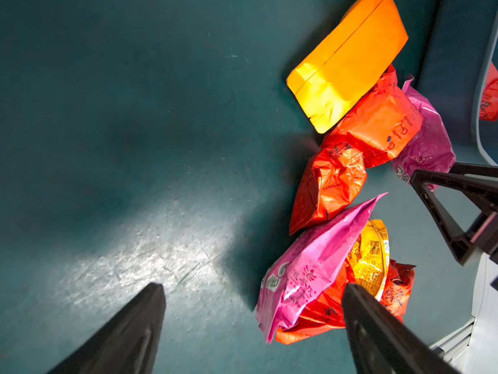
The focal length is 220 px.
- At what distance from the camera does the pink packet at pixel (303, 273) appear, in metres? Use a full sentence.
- The pink packet at pixel (303, 273) is at a depth of 0.150 metres.
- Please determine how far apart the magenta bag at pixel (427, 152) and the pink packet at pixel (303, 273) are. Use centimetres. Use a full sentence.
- The 3D distance between the magenta bag at pixel (427, 152) and the pink packet at pixel (303, 273) comes to 17.4 centimetres.
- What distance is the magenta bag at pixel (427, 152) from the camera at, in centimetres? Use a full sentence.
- The magenta bag at pixel (427, 152) is at a depth of 21.4 centimetres.
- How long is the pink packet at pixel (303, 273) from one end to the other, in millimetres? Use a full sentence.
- The longest measurement of the pink packet at pixel (303, 273) is around 126 millimetres.
